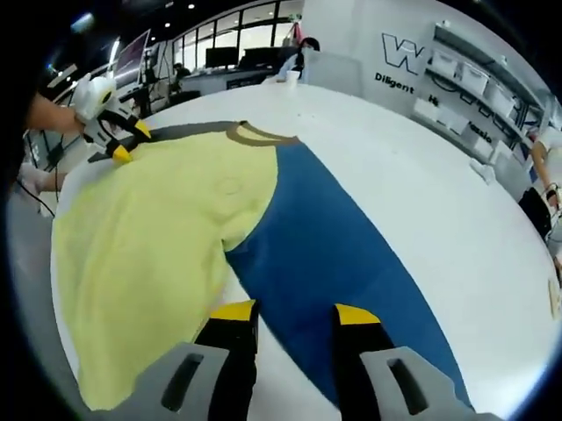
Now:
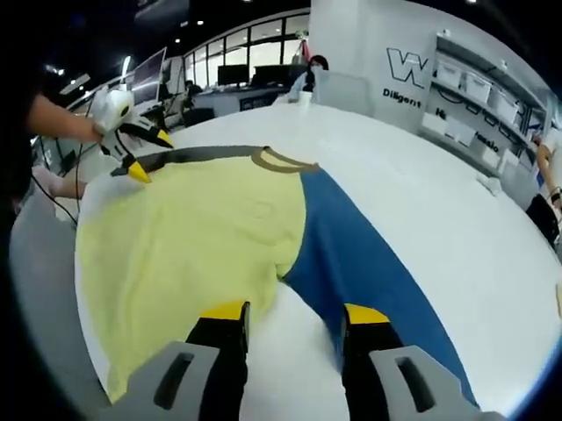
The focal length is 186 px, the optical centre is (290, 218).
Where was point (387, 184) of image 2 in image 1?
[374, 160]
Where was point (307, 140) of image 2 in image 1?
[289, 116]
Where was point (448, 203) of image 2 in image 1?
[441, 184]
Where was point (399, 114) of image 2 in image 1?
[391, 98]
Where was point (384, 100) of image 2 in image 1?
[375, 84]
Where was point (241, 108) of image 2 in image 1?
[227, 89]
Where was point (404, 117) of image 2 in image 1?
[396, 101]
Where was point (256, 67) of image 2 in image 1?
[246, 50]
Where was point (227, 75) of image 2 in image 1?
[215, 58]
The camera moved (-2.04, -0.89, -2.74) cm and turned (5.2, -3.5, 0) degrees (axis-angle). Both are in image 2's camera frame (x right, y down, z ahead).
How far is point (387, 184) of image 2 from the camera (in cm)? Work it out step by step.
Same point in image 1: (374, 160)
Lens distortion: too large to triangulate
Estimated depth: about 30.3 cm
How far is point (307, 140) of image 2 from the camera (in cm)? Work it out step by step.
Same point in image 1: (289, 116)
Lens distortion: too large to triangulate
Estimated depth: about 43.0 cm
